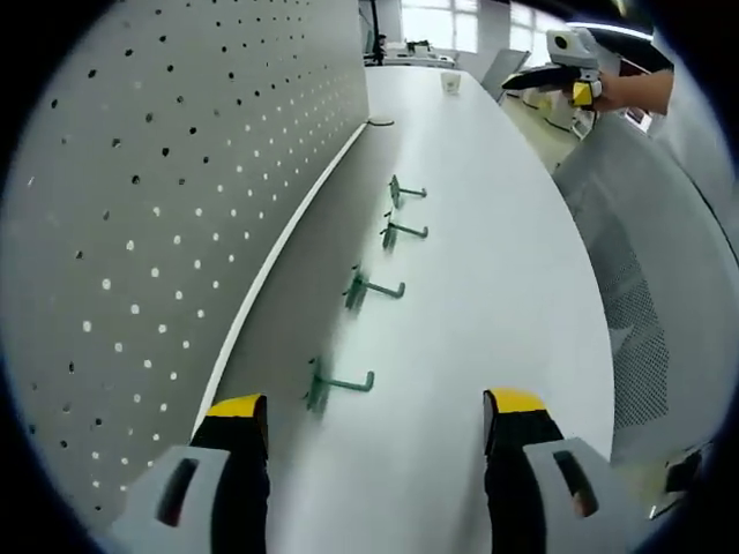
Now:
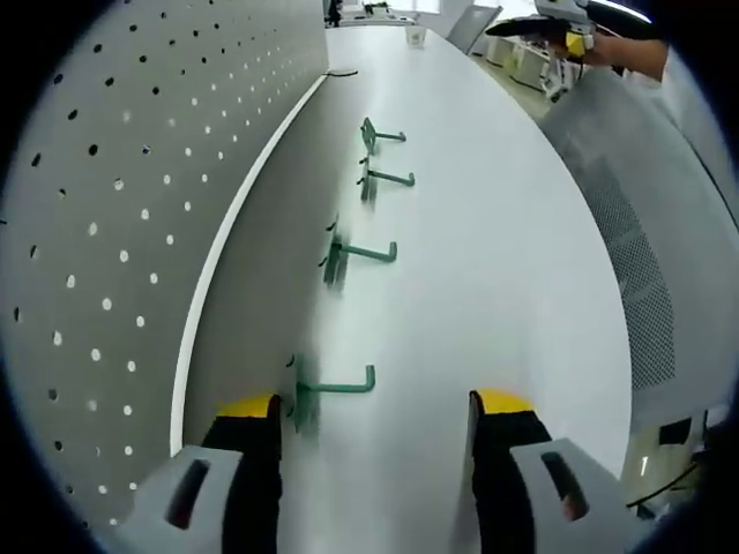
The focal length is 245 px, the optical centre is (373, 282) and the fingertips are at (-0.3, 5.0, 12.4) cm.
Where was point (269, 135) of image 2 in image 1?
[312, 183]
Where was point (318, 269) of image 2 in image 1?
[341, 297]
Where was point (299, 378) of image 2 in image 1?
[316, 372]
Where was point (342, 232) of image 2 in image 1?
[363, 271]
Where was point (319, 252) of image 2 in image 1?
[344, 284]
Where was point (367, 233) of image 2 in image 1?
[384, 273]
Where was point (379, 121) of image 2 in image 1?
[407, 176]
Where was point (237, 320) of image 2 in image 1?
[273, 325]
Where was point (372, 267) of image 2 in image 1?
[384, 300]
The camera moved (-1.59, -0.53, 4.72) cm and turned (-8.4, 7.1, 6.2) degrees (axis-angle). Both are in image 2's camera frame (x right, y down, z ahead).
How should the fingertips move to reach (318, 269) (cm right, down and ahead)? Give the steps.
Match in image 1: (341, 297)
Lens distortion: small
With the camera's turn undone = (341, 297) rotated by (8.4, -7.1, -6.2) degrees = (309, 266)
Shift in x = 309 - 318 = -9 px, too small to triangulate
Estimated depth ≈ 15.4 cm
Right of the camera = (x - centre x) × depth / focal length = (318 - 373) × 15.4 / 245 = -3.5 cm
Down from the camera = (y - centre y) × depth / focal length = (269 - 282) × 15.4 / 245 = -0.8 cm
Offset = (right, down, depth) - fingertips = (-3.5, -0.8, 15.4) - (-0.3, 5.0, 12.4) = (-3.2, -5.8, 3.0) cm
Is that point where the fingertips would close? no
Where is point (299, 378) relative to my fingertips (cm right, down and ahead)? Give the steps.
Match in image 1: (316, 372)
Lens distortion: small
With the camera's turn undone = (316, 372) rotated by (8.4, -7.1, -6.2) degrees = (294, 343)
Shift in y = 343 - 378 = -35 px
Pixels from centre = 343 - 282 = 61 px
Depth = (focal length × move down - pixels from centre × move ahead) / shift = (245 × (-0.53) - 61 × 4.72) / (-35) = (-129.85 - 287.92) / (-35) = -417.77 / (-35) = 11.9 cm
Right of the camera ≈ -4.0 cm
Down from the camera ≈ 5.1 cm
Offset = (right, down, depth) - fingertips = (-4.0, 5.1, 11.9) - (-0.3, 5.0, 12.4) = (-3.7, 0.1, -0.5) cm
Is that point where the fingertips would close? maybe
